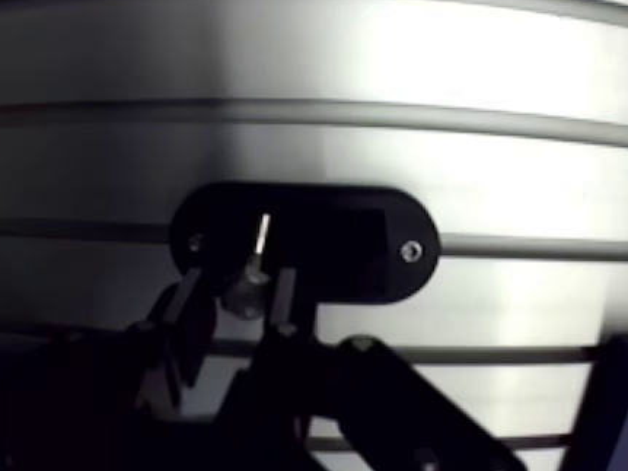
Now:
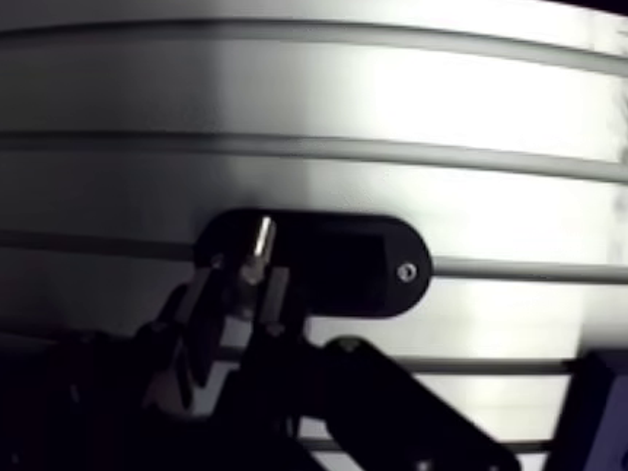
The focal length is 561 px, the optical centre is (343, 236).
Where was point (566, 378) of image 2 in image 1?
[586, 366]
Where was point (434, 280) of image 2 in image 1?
[443, 261]
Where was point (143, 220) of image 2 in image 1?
[113, 200]
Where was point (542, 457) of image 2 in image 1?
[560, 451]
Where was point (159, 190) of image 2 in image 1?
[130, 165]
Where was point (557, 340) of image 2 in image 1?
[577, 325]
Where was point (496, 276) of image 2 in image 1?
[511, 254]
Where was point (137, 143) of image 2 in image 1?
[105, 113]
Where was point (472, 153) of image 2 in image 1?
[483, 116]
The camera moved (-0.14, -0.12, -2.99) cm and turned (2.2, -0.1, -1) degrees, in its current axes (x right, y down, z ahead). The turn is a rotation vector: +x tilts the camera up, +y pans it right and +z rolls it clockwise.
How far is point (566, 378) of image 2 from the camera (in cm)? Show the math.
Match in image 1: (586, 366)
Lens distortion: too large to triangulate
Depth by eye ≈ 26.6 cm
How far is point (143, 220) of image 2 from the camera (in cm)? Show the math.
Match in image 1: (113, 200)
Lens distortion: too large to triangulate
Depth by eye ≈ 24.5 cm
